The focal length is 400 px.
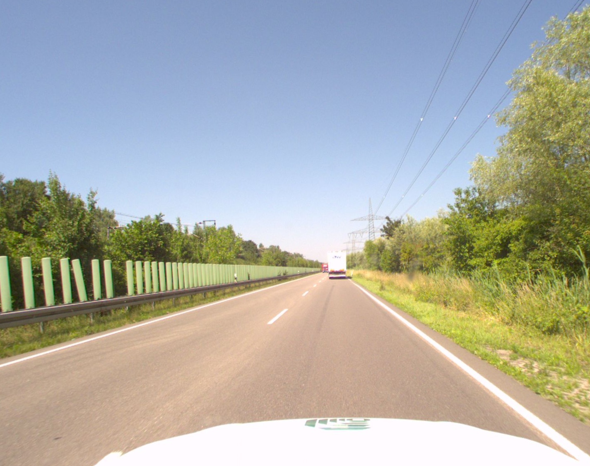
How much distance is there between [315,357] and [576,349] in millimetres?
4486

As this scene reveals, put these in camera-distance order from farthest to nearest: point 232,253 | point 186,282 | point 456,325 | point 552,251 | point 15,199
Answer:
point 15,199, point 232,253, point 186,282, point 552,251, point 456,325

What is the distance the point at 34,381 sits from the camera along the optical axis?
19.7ft

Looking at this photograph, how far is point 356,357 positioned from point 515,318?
204 inches

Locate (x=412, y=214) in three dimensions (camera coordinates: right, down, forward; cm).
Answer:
(1273, -190, 4251)

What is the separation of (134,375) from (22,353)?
400 centimetres

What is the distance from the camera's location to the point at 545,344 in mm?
6995

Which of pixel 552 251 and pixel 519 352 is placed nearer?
pixel 519 352

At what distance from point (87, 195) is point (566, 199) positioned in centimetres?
1798

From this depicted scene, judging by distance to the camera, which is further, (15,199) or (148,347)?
(15,199)

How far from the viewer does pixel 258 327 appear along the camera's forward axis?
10.6 meters

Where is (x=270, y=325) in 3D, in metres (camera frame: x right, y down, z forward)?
(-0.62, 2.50, 10.85)

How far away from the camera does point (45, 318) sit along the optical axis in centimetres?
986

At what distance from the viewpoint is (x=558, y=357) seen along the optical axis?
6022 mm

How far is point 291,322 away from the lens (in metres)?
11.4

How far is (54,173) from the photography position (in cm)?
1593

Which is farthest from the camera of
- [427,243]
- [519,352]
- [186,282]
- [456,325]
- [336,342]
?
[427,243]

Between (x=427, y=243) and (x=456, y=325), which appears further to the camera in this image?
(x=427, y=243)

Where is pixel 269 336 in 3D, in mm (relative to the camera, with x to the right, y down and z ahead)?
(-544, 2338, 9084)

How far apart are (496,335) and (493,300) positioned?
4.47m

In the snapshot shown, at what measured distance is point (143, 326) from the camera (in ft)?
38.7

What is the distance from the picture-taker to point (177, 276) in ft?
61.2

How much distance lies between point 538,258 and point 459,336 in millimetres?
6993
